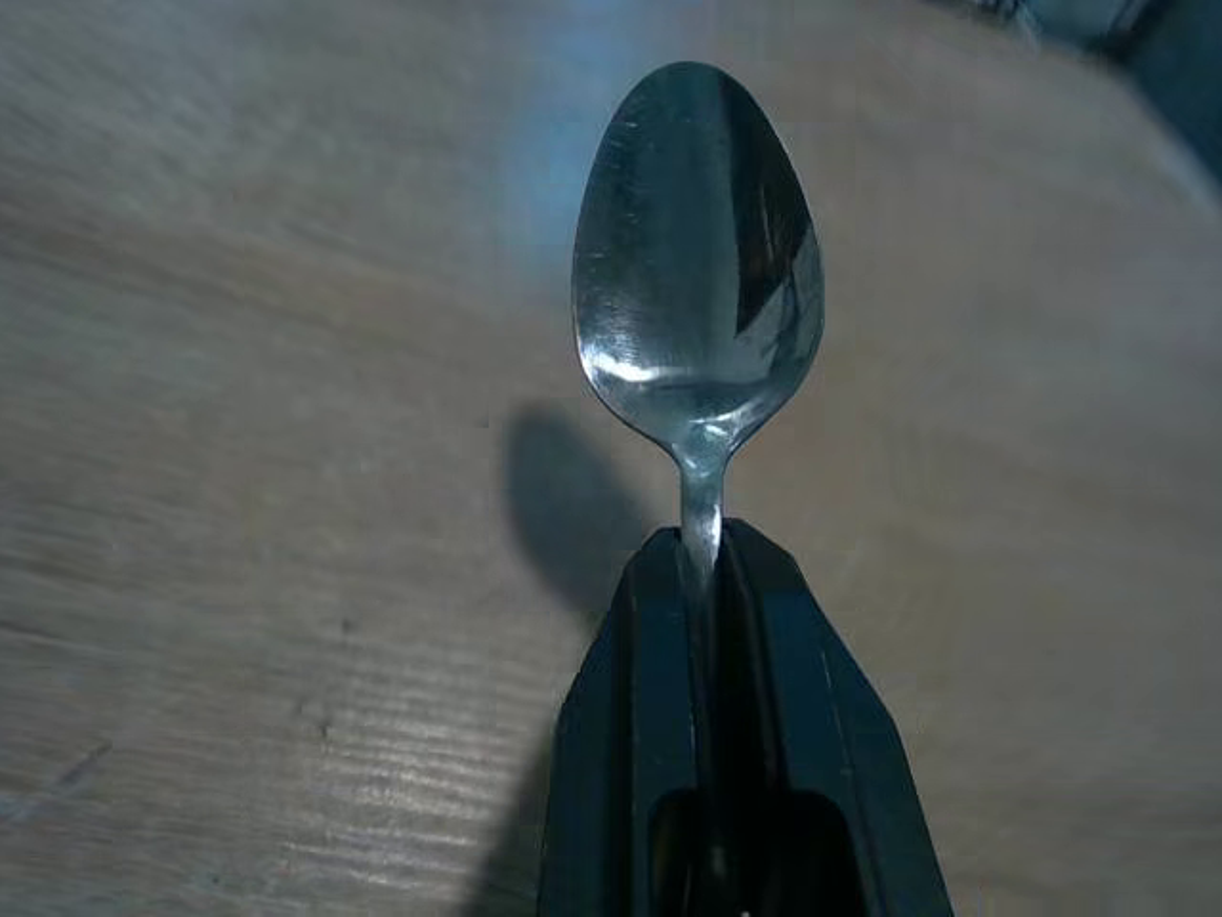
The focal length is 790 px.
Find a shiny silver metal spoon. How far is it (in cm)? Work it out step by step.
Location: (697, 276)
Opposite edges: (577, 335), (820, 335)
Size in pixels = 820 - 577 = 243 px
Actual size ~ 3.6 cm
Depth = focal length * actual size / size in pixels = 790 * 3.6 / 243 = 11.7 cm
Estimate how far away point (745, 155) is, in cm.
12.8
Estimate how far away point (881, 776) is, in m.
0.066
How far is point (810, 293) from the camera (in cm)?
11.4
